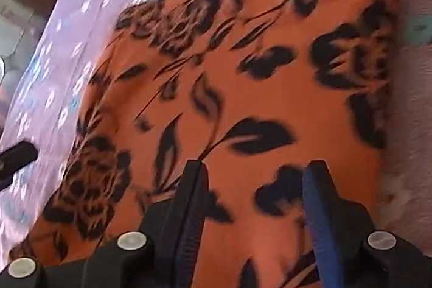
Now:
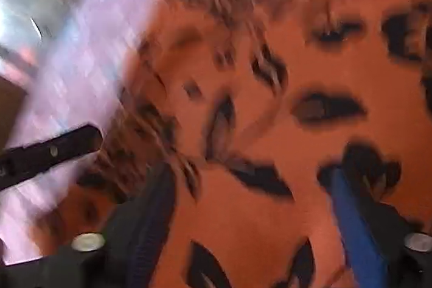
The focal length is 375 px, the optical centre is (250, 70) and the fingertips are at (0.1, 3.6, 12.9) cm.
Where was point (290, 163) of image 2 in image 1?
[230, 188]
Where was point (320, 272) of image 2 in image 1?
out of view
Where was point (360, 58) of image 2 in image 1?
[291, 82]
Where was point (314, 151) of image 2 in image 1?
[251, 176]
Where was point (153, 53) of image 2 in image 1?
[105, 85]
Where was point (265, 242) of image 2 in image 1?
[214, 263]
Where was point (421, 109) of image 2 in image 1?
[349, 128]
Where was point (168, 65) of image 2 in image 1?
[119, 97]
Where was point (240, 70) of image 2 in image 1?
[182, 100]
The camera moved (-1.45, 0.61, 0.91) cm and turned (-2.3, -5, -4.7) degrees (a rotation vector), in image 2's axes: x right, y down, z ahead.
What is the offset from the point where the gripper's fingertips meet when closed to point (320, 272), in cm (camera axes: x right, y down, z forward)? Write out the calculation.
Match in image 1: out of view, so can't triangulate
Depth by eye ≈ 11.1 cm
Right of the camera ≈ 2.3 cm
Down from the camera ≈ 6.8 cm
From the fingertips = (right, down, depth) − fingertips = (2.3, 6.8, 11.1) − (0.1, 3.6, 12.9) = (2.2, 3.2, -1.8) cm
Between the fingers? no
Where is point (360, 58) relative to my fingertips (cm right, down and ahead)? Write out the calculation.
Match in image 1: (291, 82)
Lens distortion: too large to triangulate
Depth by eye ≈ 14.9 cm
Right of the camera = (x − centre x) × depth / focal length = (360 − 250) × 14.9 / 375 = 4.4 cm
Down from the camera = (y − centre y) × depth / focal length = (58 − 70) × 14.9 / 375 = -0.5 cm
From the fingertips = (right, down, depth) − fingertips = (4.4, -0.5, 14.9) − (0.1, 3.6, 12.9) = (4.3, -4.1, 2.0) cm
Between the fingers? no
